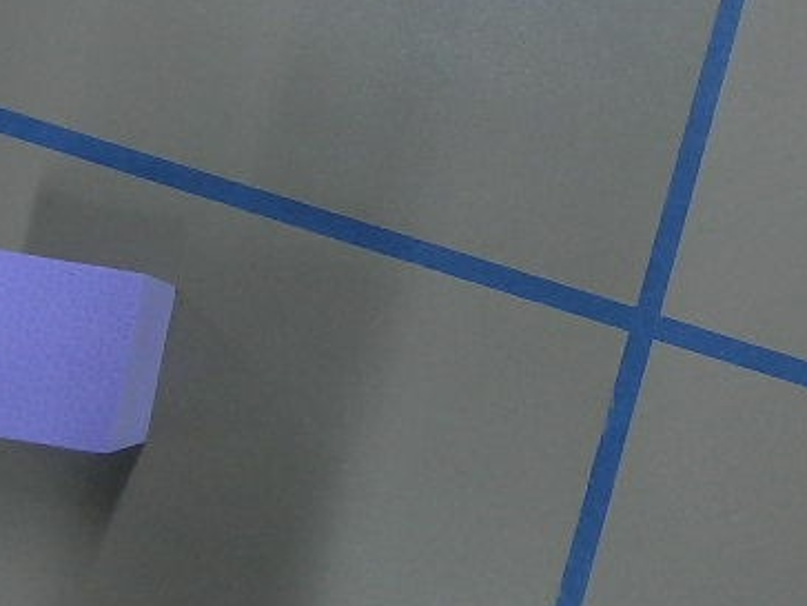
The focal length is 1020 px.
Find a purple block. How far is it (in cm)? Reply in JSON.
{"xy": [54, 356], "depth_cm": 34.6}
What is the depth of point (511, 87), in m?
0.43
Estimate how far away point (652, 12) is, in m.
0.44
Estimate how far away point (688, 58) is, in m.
0.44
